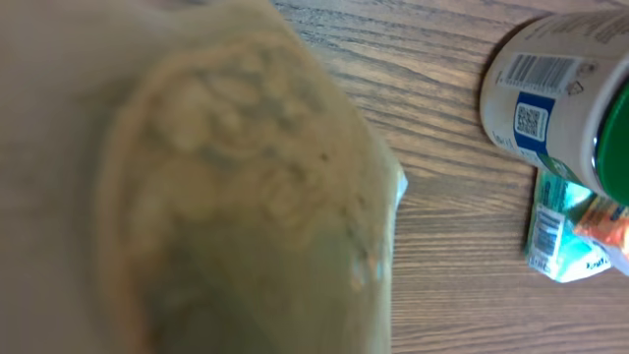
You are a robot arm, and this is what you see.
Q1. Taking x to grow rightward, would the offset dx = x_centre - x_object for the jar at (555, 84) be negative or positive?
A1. negative

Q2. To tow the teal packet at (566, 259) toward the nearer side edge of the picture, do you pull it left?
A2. no

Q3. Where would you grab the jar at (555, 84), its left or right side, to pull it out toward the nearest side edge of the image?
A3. right

